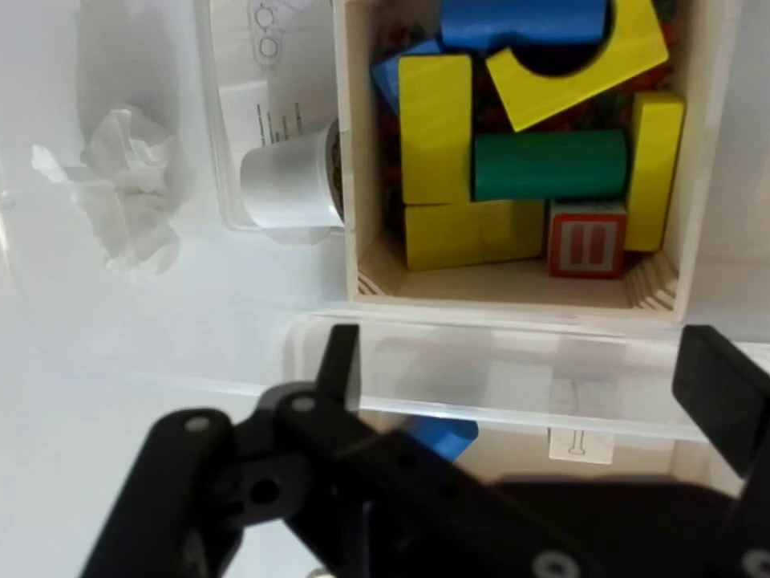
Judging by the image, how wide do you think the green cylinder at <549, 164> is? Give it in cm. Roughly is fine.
around 3cm
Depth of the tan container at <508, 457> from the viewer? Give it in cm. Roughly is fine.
around 34cm
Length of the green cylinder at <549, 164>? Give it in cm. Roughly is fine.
around 6cm
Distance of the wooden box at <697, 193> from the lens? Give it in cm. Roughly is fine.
around 21cm
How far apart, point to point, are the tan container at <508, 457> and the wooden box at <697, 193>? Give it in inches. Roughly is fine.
around 8in
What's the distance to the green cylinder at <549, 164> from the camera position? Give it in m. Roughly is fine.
around 0.24m
